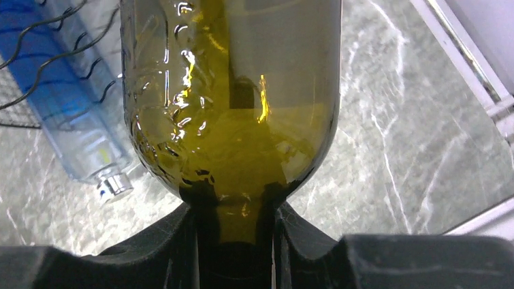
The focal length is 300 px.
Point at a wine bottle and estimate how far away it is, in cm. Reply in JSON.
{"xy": [231, 61], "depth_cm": 9.6}
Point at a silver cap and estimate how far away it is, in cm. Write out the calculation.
Position in the image: (115, 187)
Edges: (99, 194), (129, 182)
Size in the image = √((129 − 99)² + (194 − 182)²) = 32 px
Actual size ≈ 3.4 cm
Depth = focal length × actual size ÷ size in the image = 300 × 3.4 ÷ 32 = 31.9 cm
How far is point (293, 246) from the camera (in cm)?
7.7
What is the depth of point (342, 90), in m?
0.351
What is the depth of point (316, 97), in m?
0.107
